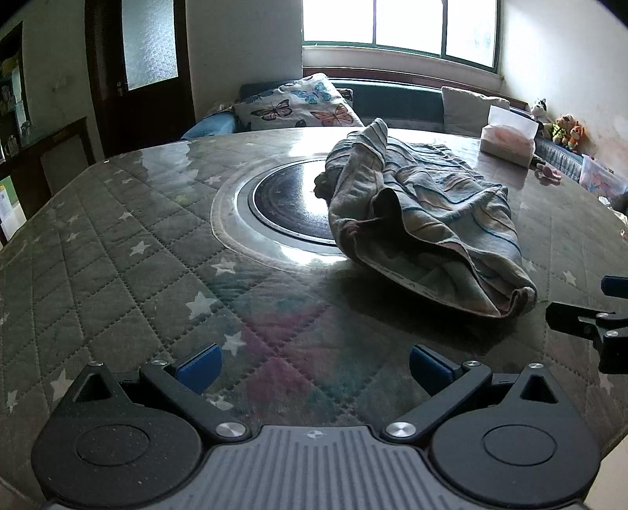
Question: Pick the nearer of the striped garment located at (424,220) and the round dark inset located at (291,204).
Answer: The striped garment

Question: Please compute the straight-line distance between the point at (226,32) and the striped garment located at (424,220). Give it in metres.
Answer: ~2.053 metres

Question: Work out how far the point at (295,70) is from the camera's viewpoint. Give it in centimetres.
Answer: ~162.1 centimetres

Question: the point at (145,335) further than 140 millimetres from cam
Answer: Yes

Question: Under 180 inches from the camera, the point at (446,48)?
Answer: Yes

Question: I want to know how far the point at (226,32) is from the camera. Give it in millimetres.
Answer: ~1369 millimetres

